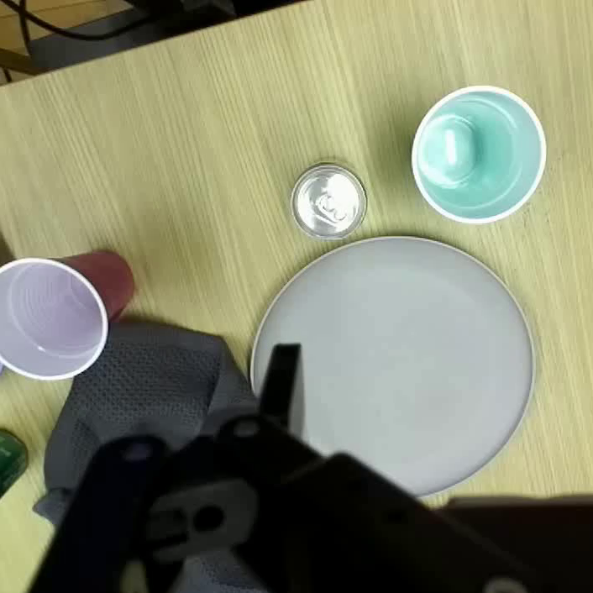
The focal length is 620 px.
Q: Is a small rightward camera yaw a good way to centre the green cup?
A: yes
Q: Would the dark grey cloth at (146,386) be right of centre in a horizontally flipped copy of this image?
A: yes
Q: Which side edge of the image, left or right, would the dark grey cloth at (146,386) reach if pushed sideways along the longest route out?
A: right
